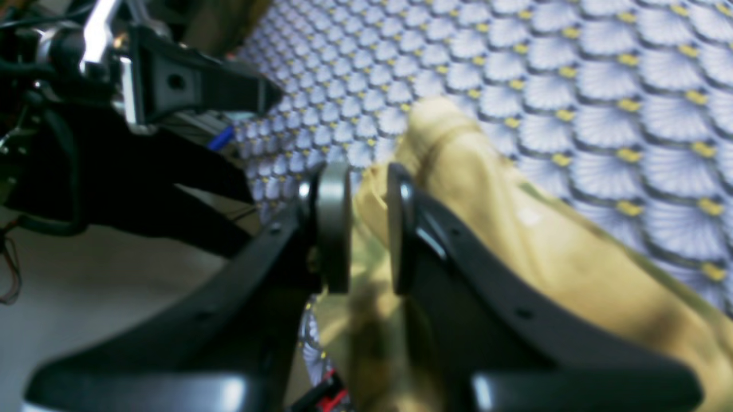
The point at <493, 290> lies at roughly 0.063 m from the camera.
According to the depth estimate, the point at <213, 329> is 0.054 m from the camera.
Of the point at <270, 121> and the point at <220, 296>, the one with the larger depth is the point at <270, 121>.
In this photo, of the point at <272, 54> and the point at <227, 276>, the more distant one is the point at <272, 54>.
